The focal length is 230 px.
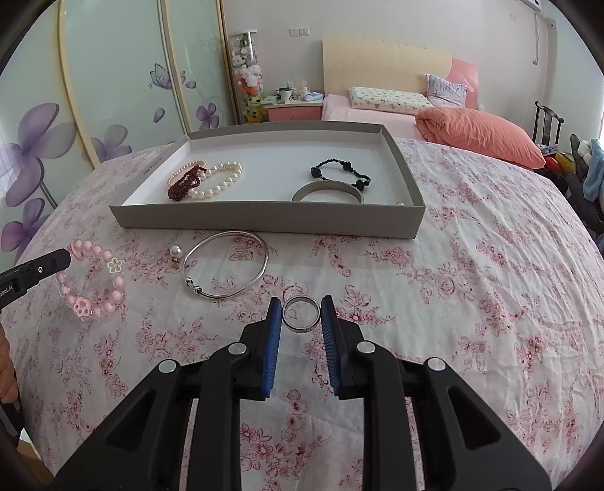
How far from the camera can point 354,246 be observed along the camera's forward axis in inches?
7.31

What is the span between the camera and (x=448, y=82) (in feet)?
4.49

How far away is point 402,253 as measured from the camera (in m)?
0.18

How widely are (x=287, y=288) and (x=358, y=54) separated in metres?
2.17

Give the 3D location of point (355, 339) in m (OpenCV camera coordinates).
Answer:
(0.021, 0.036, 0.083)

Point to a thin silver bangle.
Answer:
(227, 264)

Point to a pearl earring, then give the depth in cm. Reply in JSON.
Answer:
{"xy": [176, 251], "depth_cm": 18.2}

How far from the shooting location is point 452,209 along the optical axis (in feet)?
0.70

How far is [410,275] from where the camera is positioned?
0.16 metres

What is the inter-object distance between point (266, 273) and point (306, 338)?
6.0 centimetres

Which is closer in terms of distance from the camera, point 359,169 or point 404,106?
point 359,169

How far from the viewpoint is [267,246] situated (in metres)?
0.19

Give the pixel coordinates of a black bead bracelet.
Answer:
[340, 170]

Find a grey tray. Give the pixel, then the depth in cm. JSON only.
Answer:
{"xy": [272, 217], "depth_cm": 18.6}

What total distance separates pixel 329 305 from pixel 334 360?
3.5 centimetres

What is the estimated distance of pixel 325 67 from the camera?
1.58 metres

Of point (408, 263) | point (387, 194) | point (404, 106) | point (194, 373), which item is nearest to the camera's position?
point (194, 373)

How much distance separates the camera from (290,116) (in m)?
1.73

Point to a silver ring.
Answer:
(301, 314)

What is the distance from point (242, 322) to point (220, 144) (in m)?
0.31

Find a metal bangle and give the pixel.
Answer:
[327,193]

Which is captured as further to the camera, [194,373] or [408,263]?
[408,263]

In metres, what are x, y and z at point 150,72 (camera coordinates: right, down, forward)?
(-0.891, -1.019, 0.863)
